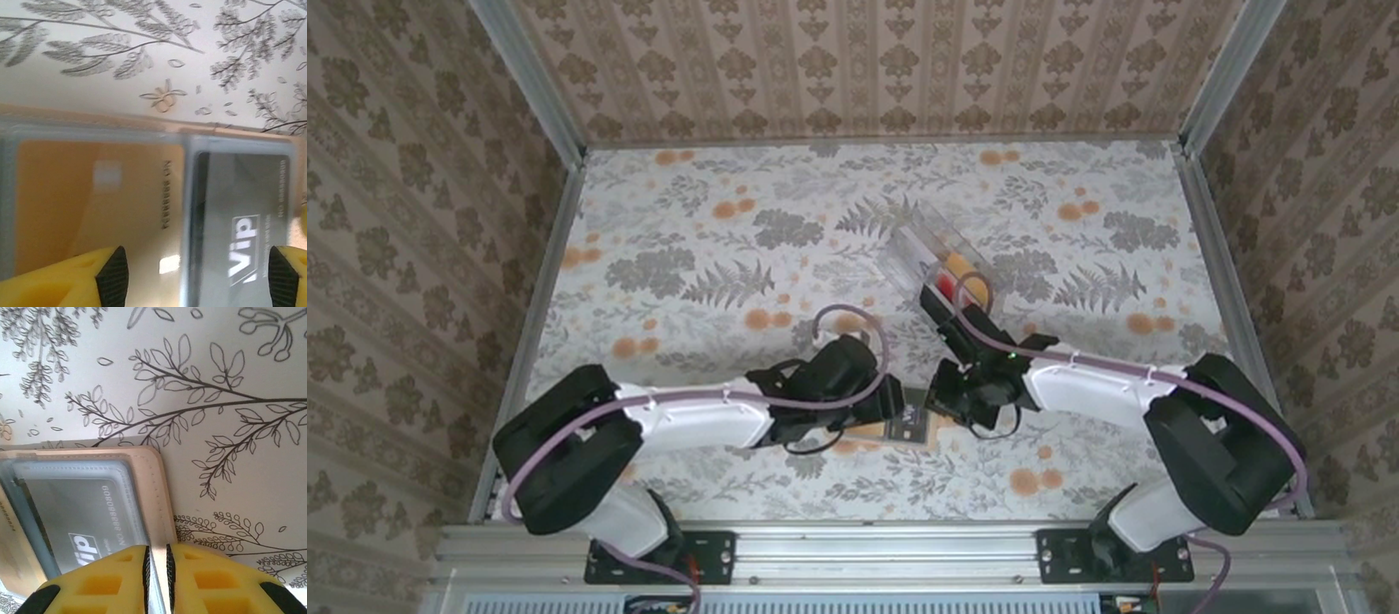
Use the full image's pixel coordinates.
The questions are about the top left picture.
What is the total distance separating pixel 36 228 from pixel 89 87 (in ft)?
0.17

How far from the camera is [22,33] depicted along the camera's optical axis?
0.340 feet

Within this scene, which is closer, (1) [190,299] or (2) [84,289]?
(2) [84,289]

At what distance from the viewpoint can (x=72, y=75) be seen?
110mm

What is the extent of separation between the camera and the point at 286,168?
14.9cm

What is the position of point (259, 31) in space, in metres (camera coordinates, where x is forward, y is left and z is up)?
(0.143, -0.051, 0.059)

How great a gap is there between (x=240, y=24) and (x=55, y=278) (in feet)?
0.42

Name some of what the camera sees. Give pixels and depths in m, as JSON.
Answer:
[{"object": "tan card holder", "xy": [252, 134], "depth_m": 0.143}, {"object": "orange-tan credit card", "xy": [87, 196], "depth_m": 0.104}]

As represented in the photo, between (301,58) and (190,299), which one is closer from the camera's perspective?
(190,299)

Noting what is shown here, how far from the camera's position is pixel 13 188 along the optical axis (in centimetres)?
10.0

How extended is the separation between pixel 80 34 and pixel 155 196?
6.3cm

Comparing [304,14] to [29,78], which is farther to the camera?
[304,14]

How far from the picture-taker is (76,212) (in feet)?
0.34

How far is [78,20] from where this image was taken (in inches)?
4.34

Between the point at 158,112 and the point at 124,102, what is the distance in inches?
0.58

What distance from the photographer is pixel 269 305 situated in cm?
14.0

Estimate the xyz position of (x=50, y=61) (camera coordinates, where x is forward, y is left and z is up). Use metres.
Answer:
(0.107, 0.034, 0.031)

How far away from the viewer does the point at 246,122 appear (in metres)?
0.14
